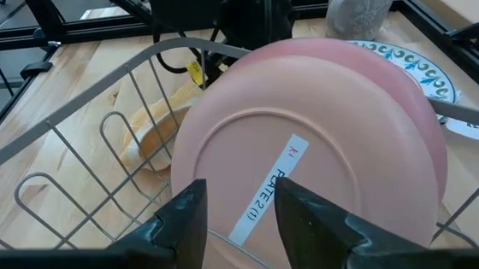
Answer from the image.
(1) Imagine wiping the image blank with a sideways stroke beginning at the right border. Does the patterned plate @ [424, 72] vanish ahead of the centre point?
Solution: Yes.
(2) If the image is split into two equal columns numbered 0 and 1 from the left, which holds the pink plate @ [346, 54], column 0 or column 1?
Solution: Column 1.
